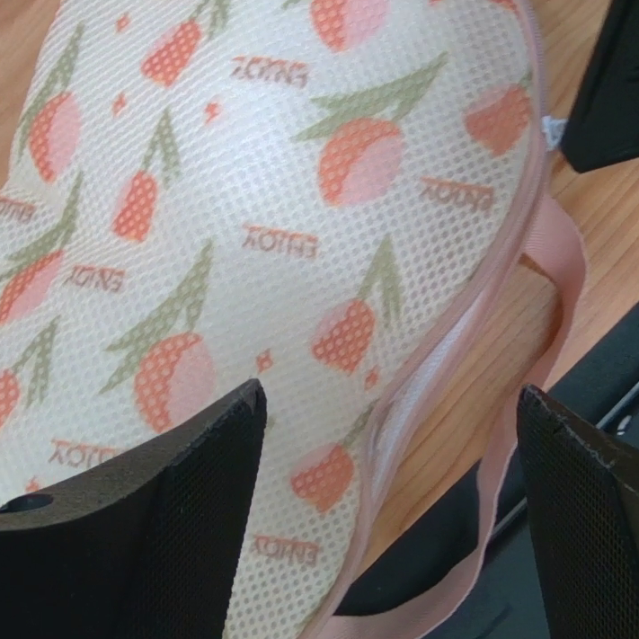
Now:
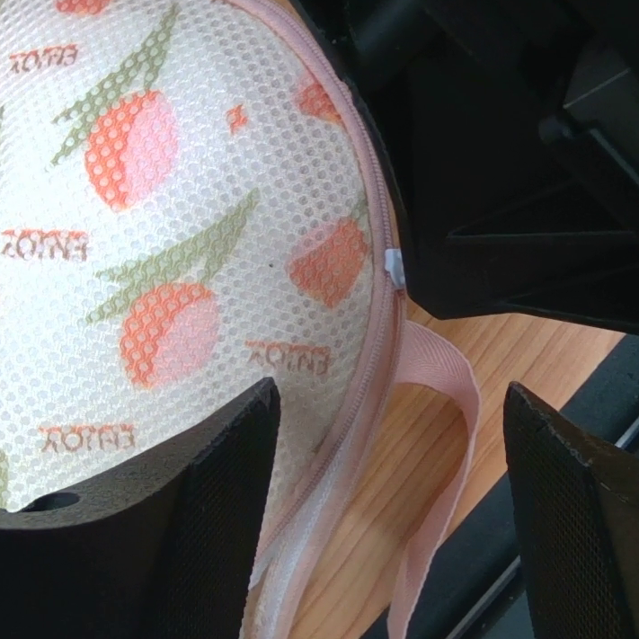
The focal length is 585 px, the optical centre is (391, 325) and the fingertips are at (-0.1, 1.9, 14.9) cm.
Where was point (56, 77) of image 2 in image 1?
out of view
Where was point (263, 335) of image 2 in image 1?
[437, 174]
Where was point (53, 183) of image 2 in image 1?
[281, 24]
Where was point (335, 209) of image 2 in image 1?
[508, 77]
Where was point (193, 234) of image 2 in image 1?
[392, 79]
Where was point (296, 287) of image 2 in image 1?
[469, 135]
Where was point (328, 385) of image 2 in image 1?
[489, 221]
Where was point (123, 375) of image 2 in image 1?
[317, 191]
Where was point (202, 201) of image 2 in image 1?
[402, 55]
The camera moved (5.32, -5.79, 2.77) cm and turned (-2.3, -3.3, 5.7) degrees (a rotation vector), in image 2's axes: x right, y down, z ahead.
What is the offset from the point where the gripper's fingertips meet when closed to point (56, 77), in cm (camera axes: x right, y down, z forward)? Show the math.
Match in image 1: out of view, so can't triangulate
Depth ≈ 14.9 cm
Right of the camera ≈ -8.7 cm
Down from the camera ≈ -6.4 cm
From the fingertips = (right, down, depth) - fingertips = (-8.7, -6.4, 14.9) - (-0.1, 1.9, 14.9) = (-8.6, -8.3, 0.0) cm
If I closed now, would that point be between the fingertips? no
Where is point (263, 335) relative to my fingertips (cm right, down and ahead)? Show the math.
Match in image 1: (437, 174)
Lens distortion: small
Corrected for the turn = (437, 174) rotated by (2.3, 3.3, -5.7) degrees = (455, 142)
Parallax in y = 142 - 335 = -193 px
Pixels from centre = 142 - 325 = -183 px
Depth = (focal length × move down - pixels from centre × move ahead) / parallax = (585 × (-5.79) - (-183) × 2.77) / (-193) = (-3387.15 - (-506.91)) / (-193) = -2880.24 / (-193) = 14.9 cm
Right of the camera = (x - centre x) × depth / focal length = (263 - 391) × 14.9 / 585 = -3.3 cm
Down from the camera = (y - centre y) × depth / focal length = (335 - 325) × 14.9 / 585 = 0.3 cm
From the fingertips = (right, down, depth) - fingertips = (-3.3, 0.3, 14.9) - (-0.1, 1.9, 14.9) = (-3.2, -1.6, 0.0) cm
If I closed now, would that point be between the fingertips? maybe
